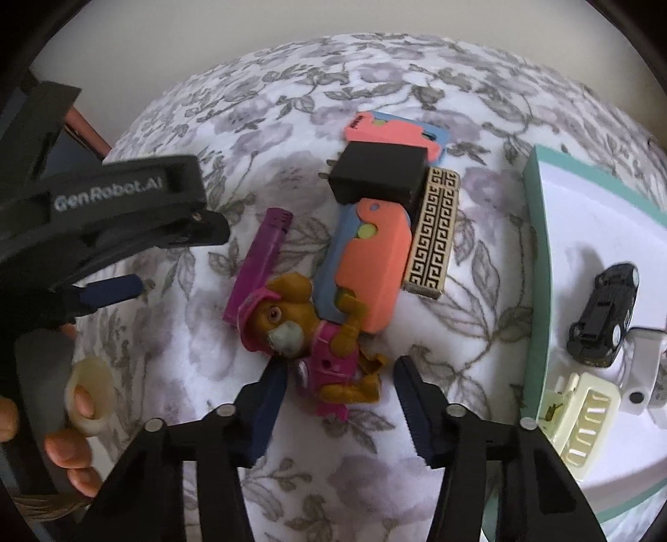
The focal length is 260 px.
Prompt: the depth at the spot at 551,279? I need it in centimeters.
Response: around 8.9 cm

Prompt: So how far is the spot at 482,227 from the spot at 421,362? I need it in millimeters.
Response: around 89 mm

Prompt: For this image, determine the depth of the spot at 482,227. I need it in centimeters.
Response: around 13.6 cm

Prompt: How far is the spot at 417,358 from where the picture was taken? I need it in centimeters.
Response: around 12.5 cm

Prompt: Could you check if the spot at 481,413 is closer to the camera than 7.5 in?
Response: yes

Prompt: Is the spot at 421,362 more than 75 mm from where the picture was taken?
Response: yes

